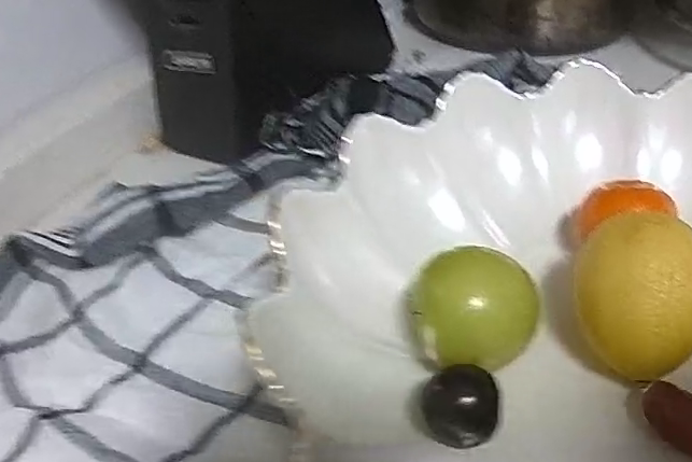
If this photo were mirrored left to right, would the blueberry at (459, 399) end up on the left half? Yes.
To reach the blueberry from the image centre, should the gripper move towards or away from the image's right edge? Towards.
